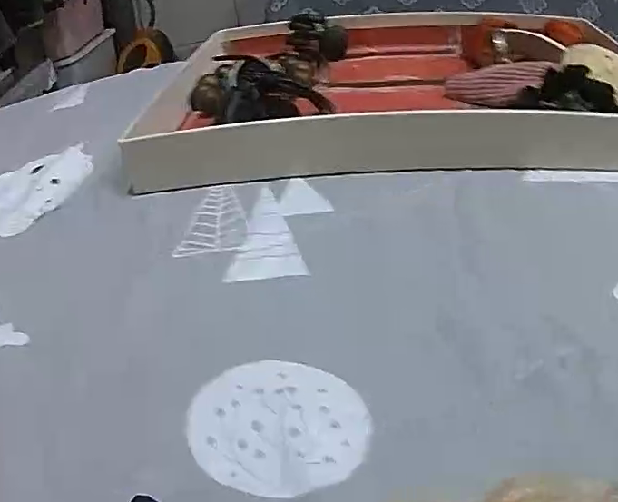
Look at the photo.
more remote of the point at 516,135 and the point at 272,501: The point at 516,135.
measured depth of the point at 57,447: 17.6 cm.
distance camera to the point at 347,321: 20.7 cm.
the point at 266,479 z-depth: 15.6 cm.
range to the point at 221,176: 30.4 cm.
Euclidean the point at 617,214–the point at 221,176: 20.5 cm.
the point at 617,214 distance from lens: 24.2 cm.
